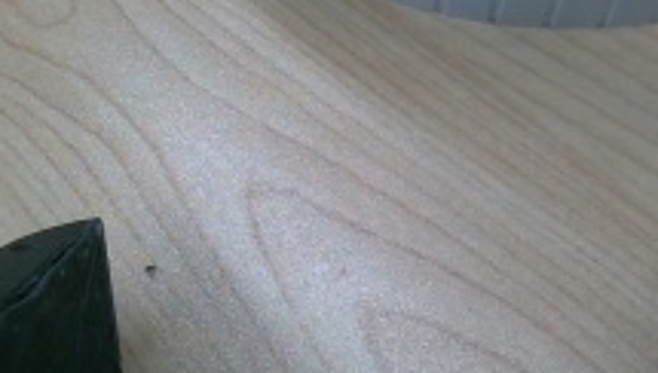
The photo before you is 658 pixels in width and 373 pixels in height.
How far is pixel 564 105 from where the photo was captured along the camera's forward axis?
114mm

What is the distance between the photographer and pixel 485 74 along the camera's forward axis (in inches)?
4.66

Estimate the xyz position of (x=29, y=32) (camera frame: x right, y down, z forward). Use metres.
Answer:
(-0.056, -0.029, 0.129)

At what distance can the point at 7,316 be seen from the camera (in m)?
0.065

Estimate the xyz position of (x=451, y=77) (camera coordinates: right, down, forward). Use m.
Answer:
(0.022, -0.019, 0.118)

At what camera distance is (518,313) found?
0.097 meters

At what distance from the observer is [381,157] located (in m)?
0.111

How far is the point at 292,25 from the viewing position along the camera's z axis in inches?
4.98

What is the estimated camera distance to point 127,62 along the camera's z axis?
12.4cm

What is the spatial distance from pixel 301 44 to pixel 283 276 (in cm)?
4.6

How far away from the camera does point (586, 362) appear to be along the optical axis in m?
0.093

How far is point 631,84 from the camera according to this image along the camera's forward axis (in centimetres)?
11.5

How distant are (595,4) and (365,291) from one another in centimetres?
6.7

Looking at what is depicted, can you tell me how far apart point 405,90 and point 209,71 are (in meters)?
0.035

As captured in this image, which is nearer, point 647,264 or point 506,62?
point 647,264

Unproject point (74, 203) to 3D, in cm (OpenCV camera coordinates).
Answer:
(-4.1, 0.3, 11.1)

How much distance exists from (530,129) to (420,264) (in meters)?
0.032

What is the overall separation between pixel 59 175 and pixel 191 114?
2.4cm

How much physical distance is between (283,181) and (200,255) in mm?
18
